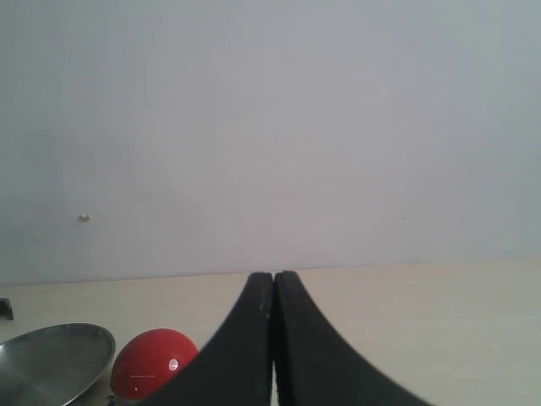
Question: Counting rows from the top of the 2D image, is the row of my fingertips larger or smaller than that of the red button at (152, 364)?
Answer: Smaller.

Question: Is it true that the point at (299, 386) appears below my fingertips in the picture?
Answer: Yes.

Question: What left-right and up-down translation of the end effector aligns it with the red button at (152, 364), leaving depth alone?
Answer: 0.113 m left, 0.232 m down.

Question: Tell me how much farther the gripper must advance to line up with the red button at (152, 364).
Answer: 0.226 m.

